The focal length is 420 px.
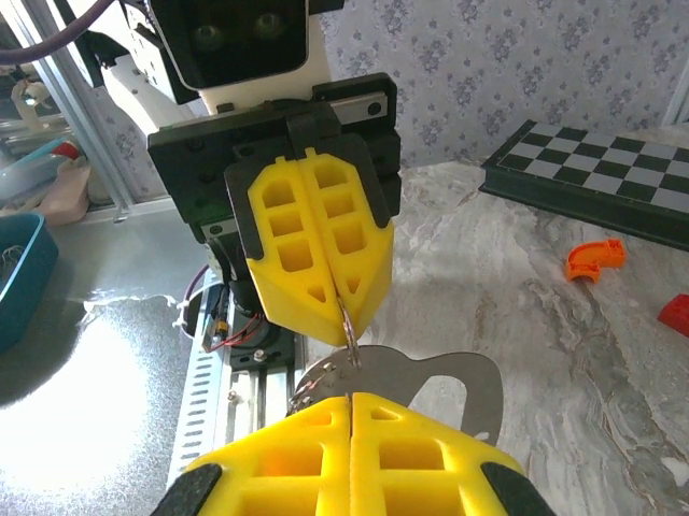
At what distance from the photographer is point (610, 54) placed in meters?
0.693

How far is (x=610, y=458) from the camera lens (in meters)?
0.342

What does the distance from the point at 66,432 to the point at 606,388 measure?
529 millimetres

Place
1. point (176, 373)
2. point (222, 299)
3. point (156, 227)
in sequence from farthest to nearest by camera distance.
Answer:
point (156, 227), point (222, 299), point (176, 373)

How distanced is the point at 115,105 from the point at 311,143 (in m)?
0.641

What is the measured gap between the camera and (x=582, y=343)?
426mm

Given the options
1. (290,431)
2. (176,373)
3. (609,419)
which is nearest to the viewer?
(290,431)

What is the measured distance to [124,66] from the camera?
435 mm

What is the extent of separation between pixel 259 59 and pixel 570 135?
0.660 metres

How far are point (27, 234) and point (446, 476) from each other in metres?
0.759

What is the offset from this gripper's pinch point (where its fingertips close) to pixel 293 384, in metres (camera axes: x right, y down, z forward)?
(-0.055, 0.094, 0.339)

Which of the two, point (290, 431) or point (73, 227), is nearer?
point (290, 431)

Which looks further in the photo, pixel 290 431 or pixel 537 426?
pixel 537 426

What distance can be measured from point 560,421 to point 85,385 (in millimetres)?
487

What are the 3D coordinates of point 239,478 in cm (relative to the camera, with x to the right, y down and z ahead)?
(-1.5, 3.2, 6.1)

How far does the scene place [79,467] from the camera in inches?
15.47

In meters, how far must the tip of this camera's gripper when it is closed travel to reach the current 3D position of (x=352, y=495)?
0.037

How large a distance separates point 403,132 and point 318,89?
1.956ft

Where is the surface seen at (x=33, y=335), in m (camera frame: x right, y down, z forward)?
(-0.394, 0.098, 0.525)

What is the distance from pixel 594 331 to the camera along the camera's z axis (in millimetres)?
434

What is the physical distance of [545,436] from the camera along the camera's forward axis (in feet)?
1.186

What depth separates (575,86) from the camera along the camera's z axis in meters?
0.722

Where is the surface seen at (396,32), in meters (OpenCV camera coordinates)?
(0.076, -0.341, 0.629)

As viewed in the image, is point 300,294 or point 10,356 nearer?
point 300,294

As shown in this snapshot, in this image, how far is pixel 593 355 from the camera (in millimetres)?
414

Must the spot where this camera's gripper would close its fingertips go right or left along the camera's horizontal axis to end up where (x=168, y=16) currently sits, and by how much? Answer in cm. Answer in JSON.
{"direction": "left", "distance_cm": 5.0}

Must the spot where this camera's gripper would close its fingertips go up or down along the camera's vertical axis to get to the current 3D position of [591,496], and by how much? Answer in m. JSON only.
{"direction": "down", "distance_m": 0.150}
